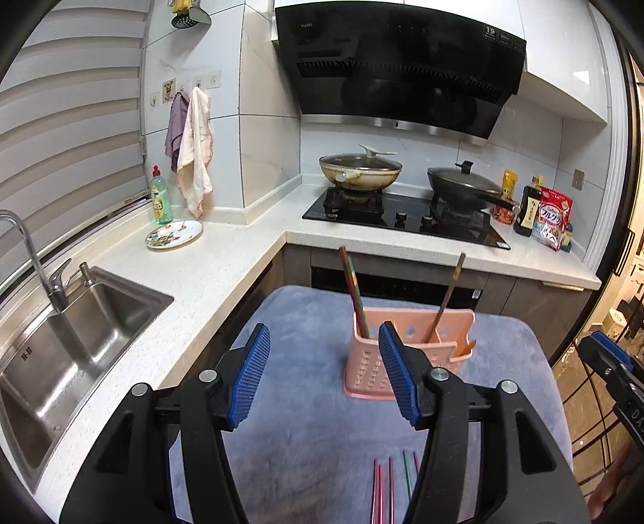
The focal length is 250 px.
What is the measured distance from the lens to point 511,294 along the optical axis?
2.254 feet

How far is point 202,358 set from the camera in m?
0.412

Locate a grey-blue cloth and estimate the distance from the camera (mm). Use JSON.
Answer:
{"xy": [306, 423], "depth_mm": 314}

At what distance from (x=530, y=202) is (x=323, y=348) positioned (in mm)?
1029

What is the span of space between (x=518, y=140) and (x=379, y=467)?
4.709ft

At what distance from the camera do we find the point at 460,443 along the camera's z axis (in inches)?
1.72

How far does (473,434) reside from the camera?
27.4cm

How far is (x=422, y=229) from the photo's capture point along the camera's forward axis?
79.0 cm

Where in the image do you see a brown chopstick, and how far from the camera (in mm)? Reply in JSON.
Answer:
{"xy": [451, 290], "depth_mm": 318}

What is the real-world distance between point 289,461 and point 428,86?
1203 mm

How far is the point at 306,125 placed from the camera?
3.652ft

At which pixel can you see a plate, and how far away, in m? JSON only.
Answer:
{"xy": [174, 235], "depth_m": 0.691}

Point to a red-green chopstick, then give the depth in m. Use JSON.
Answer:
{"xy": [351, 282], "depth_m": 0.316}

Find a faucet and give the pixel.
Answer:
(32, 250)

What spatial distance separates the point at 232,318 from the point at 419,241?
0.571 m

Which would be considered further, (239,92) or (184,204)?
(184,204)

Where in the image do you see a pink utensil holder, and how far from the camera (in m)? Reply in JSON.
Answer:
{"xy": [447, 335], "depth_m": 0.351}

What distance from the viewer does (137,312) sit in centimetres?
45.3

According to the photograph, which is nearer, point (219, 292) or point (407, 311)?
point (407, 311)

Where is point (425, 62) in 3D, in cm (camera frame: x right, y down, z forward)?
(35.7, -69.2, 59.9)

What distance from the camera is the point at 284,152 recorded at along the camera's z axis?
0.995 meters

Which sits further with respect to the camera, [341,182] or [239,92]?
[341,182]

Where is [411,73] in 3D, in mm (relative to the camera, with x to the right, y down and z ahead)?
(341, -721, 703)
